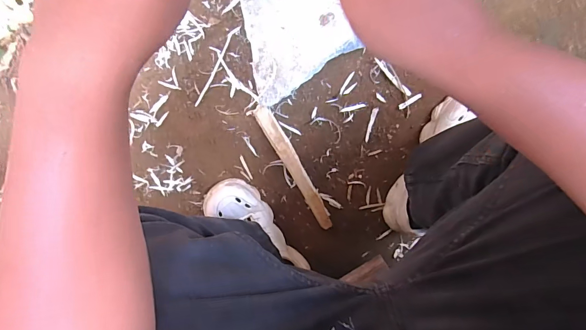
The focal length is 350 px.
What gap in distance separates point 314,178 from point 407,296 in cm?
35.3

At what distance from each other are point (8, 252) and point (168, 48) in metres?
0.474

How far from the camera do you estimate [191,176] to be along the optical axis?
615 mm

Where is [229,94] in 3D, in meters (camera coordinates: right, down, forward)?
(-0.105, -0.117, 0.583)

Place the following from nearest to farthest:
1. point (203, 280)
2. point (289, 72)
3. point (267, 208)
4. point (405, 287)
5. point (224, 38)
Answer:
point (203, 280) < point (405, 287) < point (289, 72) < point (224, 38) < point (267, 208)

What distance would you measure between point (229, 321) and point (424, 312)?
185mm

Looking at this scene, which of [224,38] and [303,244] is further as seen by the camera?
[303,244]

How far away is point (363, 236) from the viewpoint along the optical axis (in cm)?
70.6

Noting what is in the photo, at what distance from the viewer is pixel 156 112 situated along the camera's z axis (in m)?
0.584

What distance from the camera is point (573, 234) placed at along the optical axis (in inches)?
10.68

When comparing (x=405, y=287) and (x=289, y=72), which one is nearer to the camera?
(x=405, y=287)

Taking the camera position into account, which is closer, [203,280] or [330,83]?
[203,280]

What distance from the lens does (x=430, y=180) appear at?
57.1cm

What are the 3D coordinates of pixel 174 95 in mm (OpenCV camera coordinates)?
(-199, -117, 588)

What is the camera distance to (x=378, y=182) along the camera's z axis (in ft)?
2.286

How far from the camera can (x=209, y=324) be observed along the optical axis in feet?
0.925

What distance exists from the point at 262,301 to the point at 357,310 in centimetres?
9.7

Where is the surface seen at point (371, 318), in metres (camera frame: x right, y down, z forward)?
(0.074, 0.146, 0.333)

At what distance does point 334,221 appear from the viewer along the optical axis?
2.298ft

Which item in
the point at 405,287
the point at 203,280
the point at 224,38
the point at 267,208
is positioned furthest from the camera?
the point at 267,208

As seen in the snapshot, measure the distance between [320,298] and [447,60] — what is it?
9.94 inches

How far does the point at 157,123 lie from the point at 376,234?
46.8cm

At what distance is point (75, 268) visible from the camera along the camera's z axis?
19.4cm
